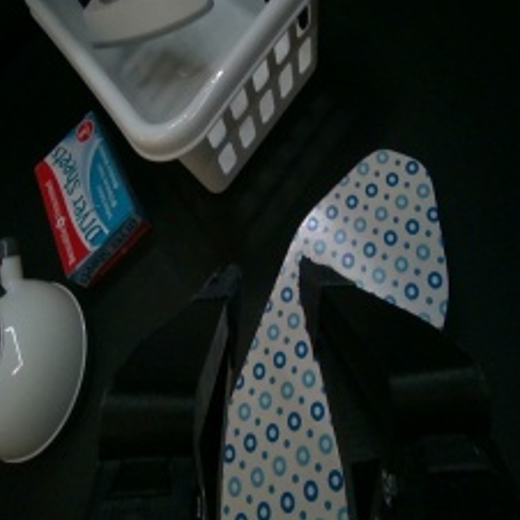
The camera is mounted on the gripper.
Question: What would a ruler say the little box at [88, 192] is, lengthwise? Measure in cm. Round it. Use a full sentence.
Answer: In the real world, the longest dimension of the little box at [88, 192] is about 13 cm.

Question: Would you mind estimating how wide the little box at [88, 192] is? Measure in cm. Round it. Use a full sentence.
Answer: The real-world width of the little box at [88, 192] is close to 9 cm.

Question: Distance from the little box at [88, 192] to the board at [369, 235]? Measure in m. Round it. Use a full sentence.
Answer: Between the board at [369, 235] and the little box at [88, 192], the distance is 0.28 m.

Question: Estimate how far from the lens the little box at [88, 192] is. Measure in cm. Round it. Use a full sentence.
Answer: In this image, the depth of the little box at [88, 192] is roughly 37 cm.

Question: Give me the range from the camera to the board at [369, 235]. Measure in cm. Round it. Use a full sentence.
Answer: The distance between the lens and the board at [369, 235] is 26 cm.

